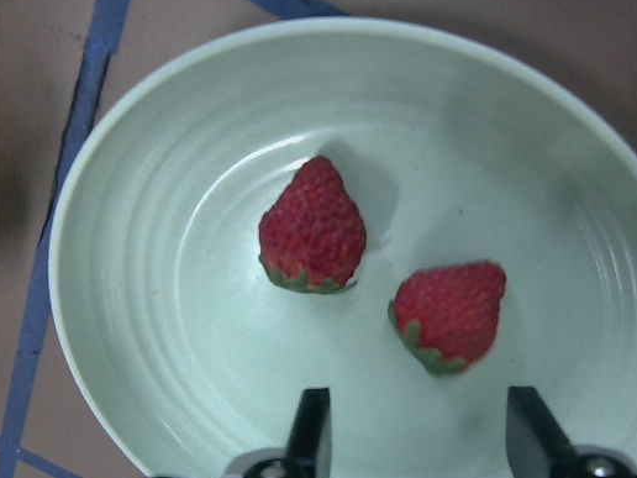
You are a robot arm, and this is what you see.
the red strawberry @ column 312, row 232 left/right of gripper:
left
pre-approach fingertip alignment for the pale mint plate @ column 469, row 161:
13mm to the right and 69mm up
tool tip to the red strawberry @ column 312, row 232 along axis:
8mm
